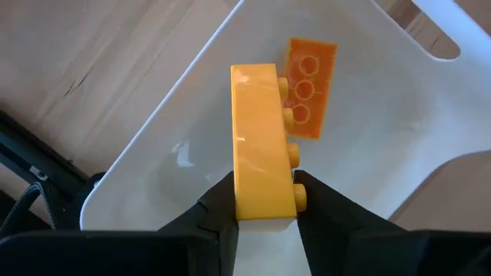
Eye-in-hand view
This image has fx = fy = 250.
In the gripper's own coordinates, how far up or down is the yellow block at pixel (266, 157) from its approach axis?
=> 2.0 cm up
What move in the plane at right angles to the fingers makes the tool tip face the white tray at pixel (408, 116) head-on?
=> 11.5 cm right, 0.8 cm up
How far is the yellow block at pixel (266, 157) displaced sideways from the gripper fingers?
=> 0.3 cm left
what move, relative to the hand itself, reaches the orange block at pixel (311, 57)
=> 3.1 cm right, 5.1 cm up, 7.5 cm forward
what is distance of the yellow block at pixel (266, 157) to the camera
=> Approximately 8.6 cm
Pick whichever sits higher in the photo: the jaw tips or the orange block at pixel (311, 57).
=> The orange block at pixel (311, 57)
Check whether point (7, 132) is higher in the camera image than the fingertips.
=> Yes
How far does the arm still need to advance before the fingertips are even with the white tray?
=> Approximately 9.1 cm
